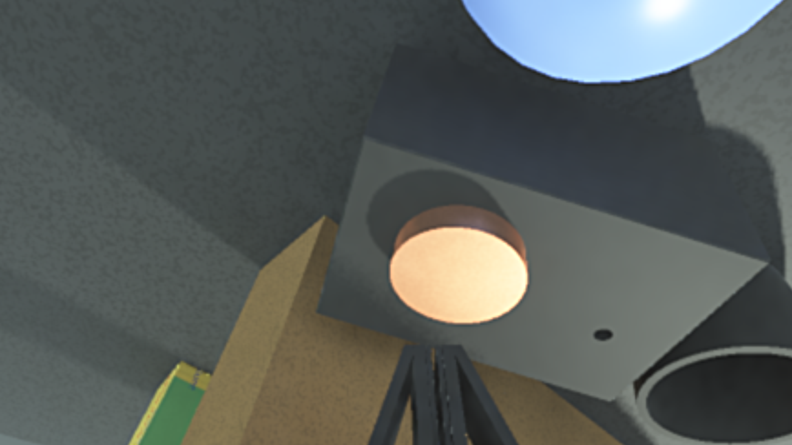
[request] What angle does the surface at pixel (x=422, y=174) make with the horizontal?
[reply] About 0 deg.
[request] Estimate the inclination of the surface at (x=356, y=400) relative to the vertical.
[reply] About 0 deg.
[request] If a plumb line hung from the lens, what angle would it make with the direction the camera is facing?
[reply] About 41 deg.
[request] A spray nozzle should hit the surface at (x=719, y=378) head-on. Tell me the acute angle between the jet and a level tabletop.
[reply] About 4 deg.
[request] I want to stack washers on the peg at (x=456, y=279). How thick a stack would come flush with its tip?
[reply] About 0.7 cm.
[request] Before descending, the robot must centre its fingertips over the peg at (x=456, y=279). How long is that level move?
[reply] About 0.3 cm.
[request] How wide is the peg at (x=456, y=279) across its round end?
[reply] About 2.9 cm.
